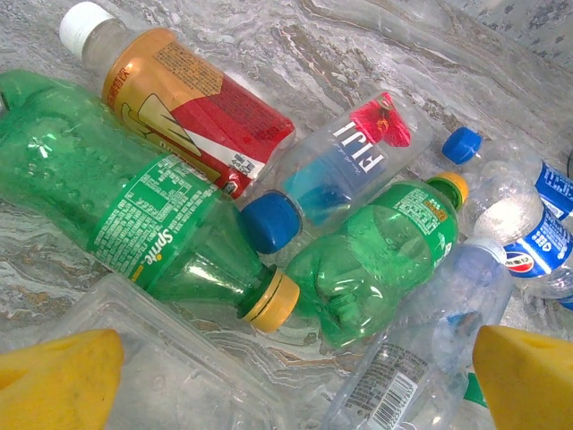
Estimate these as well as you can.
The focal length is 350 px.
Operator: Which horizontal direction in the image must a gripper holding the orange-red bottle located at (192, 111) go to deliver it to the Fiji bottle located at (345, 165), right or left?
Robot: right
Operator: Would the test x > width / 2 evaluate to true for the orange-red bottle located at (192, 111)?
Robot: no
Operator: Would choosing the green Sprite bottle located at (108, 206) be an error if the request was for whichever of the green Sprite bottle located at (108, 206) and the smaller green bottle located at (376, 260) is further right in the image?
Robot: yes
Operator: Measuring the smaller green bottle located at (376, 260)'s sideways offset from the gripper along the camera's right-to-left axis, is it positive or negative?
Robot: negative
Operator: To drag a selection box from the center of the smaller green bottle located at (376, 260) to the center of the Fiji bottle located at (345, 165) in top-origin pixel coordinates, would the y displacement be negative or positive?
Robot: negative
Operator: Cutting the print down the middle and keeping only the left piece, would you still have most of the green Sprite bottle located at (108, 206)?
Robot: yes
